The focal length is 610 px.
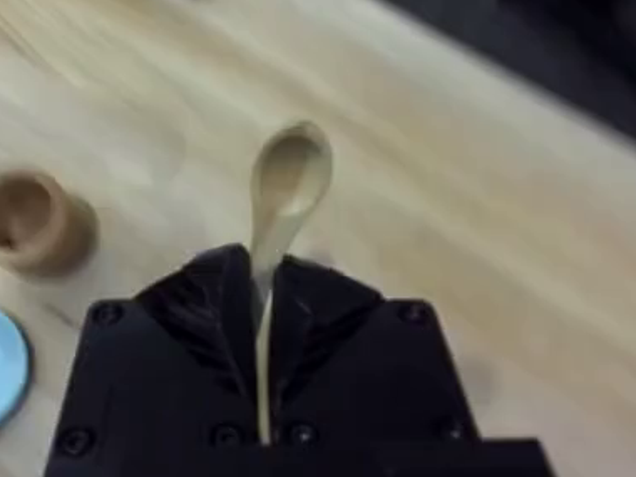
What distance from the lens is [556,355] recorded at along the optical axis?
1.431 feet

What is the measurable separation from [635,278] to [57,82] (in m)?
0.433

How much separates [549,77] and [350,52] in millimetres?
969

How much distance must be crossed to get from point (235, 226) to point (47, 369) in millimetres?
152

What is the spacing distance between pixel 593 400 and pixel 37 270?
1.221 feet

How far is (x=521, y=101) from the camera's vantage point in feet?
1.561

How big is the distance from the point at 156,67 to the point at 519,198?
0.915 ft

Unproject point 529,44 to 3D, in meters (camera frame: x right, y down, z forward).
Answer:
(0.435, -0.404, 1.309)

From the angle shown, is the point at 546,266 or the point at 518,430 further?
the point at 546,266

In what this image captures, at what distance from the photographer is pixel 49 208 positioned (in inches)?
13.98

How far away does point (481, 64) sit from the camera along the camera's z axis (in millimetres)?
477

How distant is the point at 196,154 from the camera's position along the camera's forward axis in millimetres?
423

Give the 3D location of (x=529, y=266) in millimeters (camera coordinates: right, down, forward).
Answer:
(147, 20, 448)

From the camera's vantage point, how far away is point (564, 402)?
0.430m

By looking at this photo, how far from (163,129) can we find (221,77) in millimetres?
58

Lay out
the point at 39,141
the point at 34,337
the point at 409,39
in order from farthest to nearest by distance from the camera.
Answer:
the point at 409,39, the point at 39,141, the point at 34,337

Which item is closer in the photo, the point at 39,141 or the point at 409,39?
the point at 39,141

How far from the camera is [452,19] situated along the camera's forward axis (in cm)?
129.6

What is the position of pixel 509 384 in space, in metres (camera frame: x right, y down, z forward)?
(0.126, 0.097, 0.426)

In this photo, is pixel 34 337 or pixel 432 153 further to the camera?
pixel 432 153

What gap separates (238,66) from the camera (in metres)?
0.442

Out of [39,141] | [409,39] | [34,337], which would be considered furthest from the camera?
[409,39]

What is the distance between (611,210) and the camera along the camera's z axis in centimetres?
46.9
